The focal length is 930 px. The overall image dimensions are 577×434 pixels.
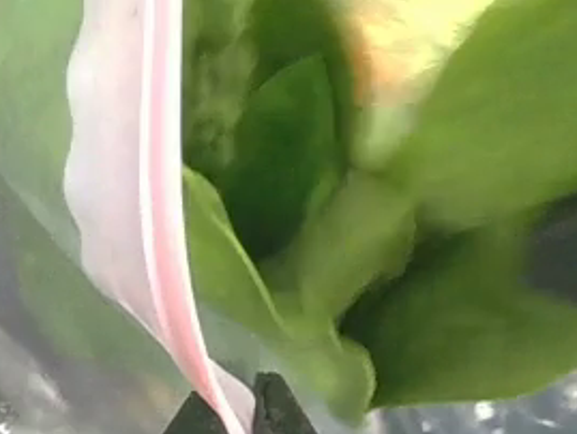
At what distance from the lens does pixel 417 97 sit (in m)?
0.143

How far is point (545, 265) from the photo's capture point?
136 mm

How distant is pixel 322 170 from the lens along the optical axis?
15.0cm

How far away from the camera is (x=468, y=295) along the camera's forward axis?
14.6 cm

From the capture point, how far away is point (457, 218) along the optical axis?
14.3cm

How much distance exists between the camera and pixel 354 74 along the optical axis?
147 mm

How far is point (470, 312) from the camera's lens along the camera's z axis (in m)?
0.147

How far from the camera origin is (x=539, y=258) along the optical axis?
137 mm
